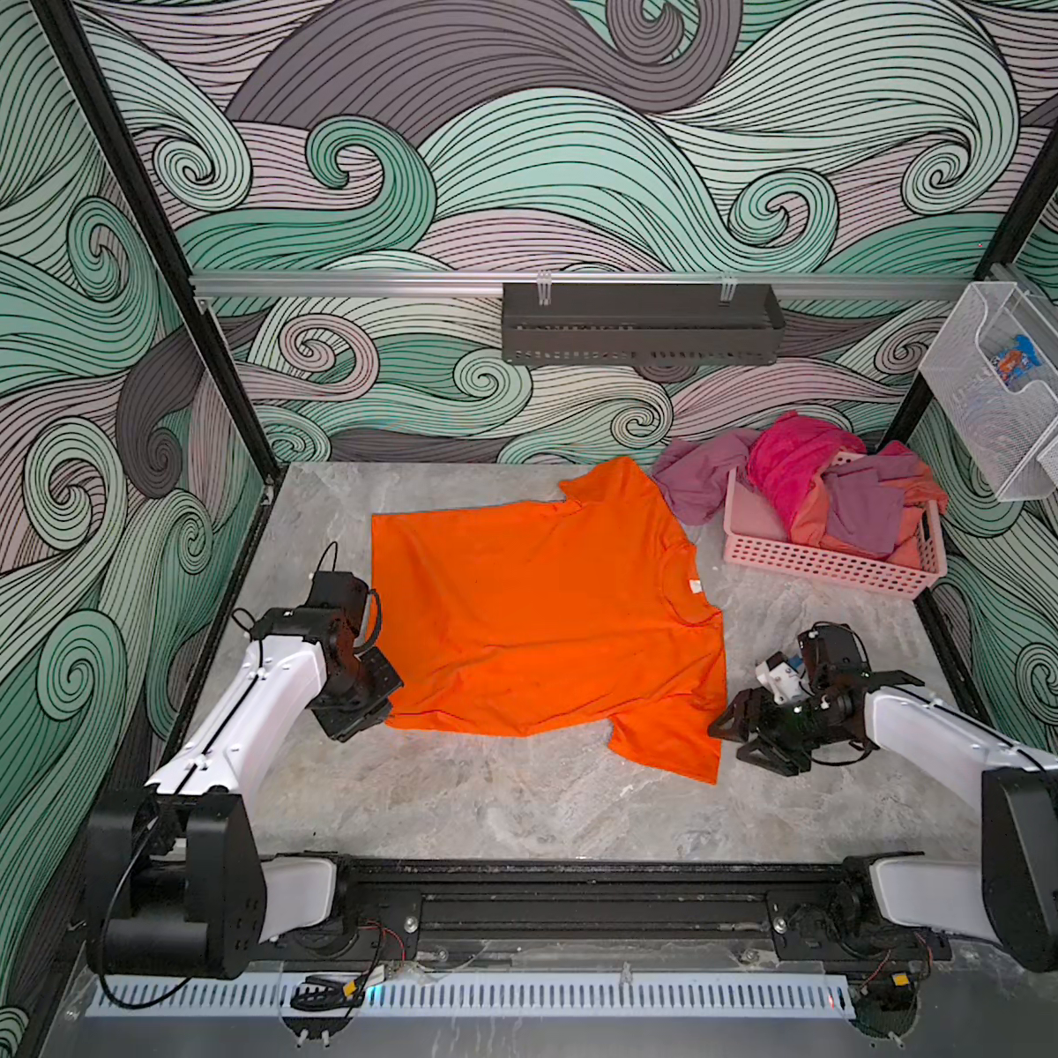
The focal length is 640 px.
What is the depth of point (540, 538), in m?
1.108
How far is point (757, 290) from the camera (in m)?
0.953
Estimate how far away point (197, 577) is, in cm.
103.5
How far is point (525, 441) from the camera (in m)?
1.224
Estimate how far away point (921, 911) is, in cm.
57.8
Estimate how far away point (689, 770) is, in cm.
87.3
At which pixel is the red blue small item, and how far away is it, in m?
(1020, 360), 0.841 m
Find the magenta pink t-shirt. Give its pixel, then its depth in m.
(789, 457), 1.089 m
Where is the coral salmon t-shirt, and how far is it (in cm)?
(920, 494), 108.7 cm
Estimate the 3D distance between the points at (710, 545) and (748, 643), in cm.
19.8
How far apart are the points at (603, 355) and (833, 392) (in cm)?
44.0
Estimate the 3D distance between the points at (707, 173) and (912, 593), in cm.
71.3
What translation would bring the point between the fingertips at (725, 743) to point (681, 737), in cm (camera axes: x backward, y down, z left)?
-2.8, 0.1, 5.3
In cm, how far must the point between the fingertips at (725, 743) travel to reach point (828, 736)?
16.6
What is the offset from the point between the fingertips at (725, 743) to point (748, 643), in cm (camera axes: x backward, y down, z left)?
-11.9, -11.4, -6.9
